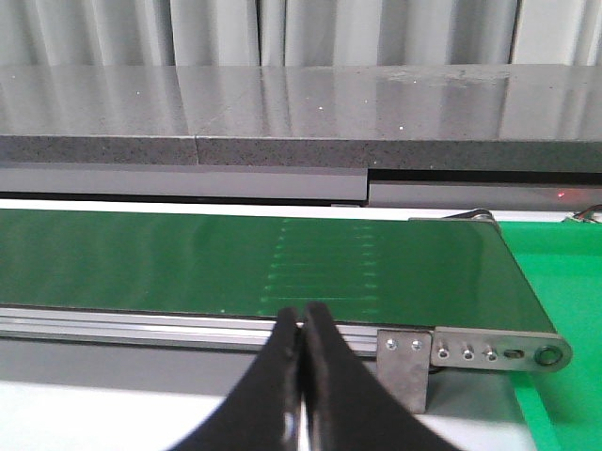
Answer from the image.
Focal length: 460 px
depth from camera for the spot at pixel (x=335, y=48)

117.3 cm

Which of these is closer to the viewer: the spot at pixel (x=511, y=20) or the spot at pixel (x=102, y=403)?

The spot at pixel (x=102, y=403)

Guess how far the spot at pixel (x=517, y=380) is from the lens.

30.6 cm

